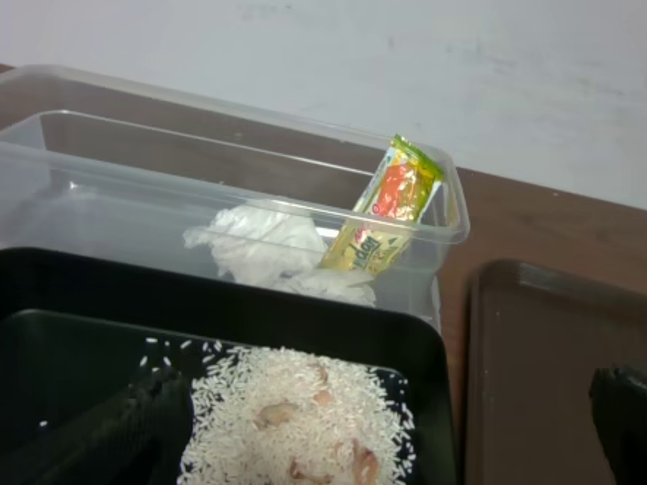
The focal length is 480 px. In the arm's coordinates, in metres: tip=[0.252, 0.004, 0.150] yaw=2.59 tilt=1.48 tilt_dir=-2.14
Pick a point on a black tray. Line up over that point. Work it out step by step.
Black tray: pixel (40, 319)
Spot straight below the gripper: below the image
Gap right in the image ≈ -0.176 m
Gap up in the image ≈ 0.147 m
Image right, in the arm's axes = (cos(yaw), sin(yaw)) = (cos(2.59), sin(2.59)) = (-0.852, 0.524)
Image up, in the arm's axes = (-sin(yaw), cos(yaw)) = (-0.524, -0.852)
Move = gap right × image right + gap up × image up = -0.176 × (-0.852, 0.524) + 0.147 × (-0.524, -0.852) = (0.073, -0.217) m
Target = tip + move = (0.252, 0.004) + (0.073, -0.217) = (0.325, -0.213) m
Length of the move = √(0.073² + (-0.217)²) = 0.229 m
Already lined up (within 0.02 m)? 0.229 ≥ 0.02, so no
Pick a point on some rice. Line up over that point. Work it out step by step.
Rice: pixel (292, 411)
Spot straight below the gripper: below the image
Gap right in the image ≈ -0.016 m
Gap up in the image ≈ 0.103 m
Image right, in the arm's axes = (cos(yaw), sin(yaw)) = (cos(2.59), sin(2.59)) = (-0.852, 0.524)
Image up, in the arm's axes = (-sin(yaw), cos(yaw)) = (-0.524, -0.852)
Move = gap right × image right + gap up × image up = -0.016 × (-0.852, 0.524) + 0.103 × (-0.524, -0.852) = (-0.040, -0.096) m
Target = tip + move = (0.252, 0.004) + (-0.040, -0.096) = (0.212, -0.092) m
Length of the move = √((-0.040)² + (-0.096)²) = 0.104 m
Already lined up (within 0.02 m)? 0.104 ≥ 0.02, so no
